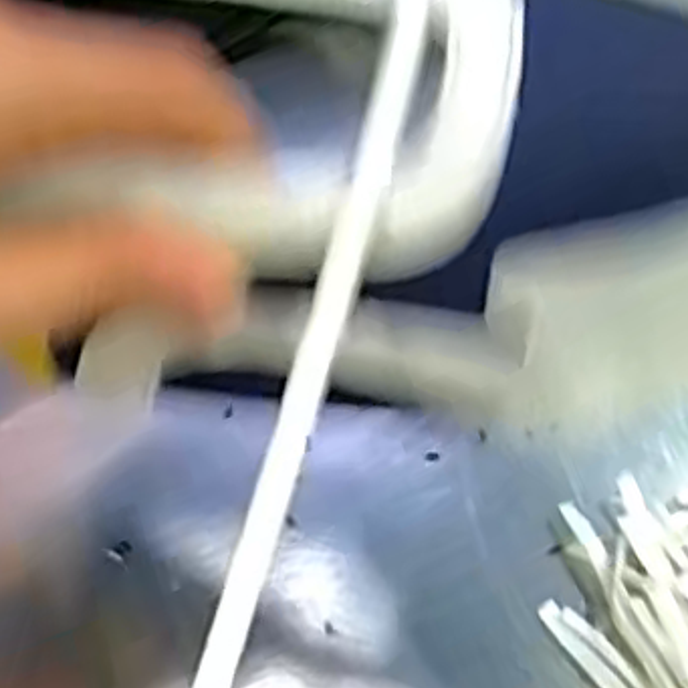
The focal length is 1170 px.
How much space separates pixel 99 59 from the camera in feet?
0.654

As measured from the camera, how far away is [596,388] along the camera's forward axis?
0.753 feet

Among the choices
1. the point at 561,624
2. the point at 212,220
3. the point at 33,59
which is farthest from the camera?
the point at 561,624

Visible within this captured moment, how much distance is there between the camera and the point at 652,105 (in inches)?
8.15

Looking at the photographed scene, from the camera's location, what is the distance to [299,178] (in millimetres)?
217

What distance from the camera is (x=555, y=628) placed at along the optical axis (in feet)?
1.206

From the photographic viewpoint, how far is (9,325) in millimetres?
213

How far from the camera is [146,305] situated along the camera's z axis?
23.4cm

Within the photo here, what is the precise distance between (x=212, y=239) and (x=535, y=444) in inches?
8.12

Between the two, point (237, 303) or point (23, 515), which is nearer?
point (237, 303)

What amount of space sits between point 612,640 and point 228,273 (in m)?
0.196

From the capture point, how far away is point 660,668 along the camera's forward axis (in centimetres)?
34.7

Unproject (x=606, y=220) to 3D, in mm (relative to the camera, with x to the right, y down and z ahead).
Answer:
(46, -22, 205)

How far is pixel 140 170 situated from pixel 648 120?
0.299 feet

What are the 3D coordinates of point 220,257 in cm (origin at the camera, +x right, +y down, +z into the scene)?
(-2.4, -1.7, 22.3)

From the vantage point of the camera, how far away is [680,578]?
36.0 cm

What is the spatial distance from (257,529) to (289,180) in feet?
0.211

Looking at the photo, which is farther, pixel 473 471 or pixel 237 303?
pixel 473 471

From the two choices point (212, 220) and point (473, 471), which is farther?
point (473, 471)

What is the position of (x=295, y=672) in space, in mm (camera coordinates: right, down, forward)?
(-15, 100, 362)

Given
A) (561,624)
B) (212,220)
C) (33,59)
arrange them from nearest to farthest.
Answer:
(33,59) → (212,220) → (561,624)

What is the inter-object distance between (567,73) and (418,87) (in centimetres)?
2.7
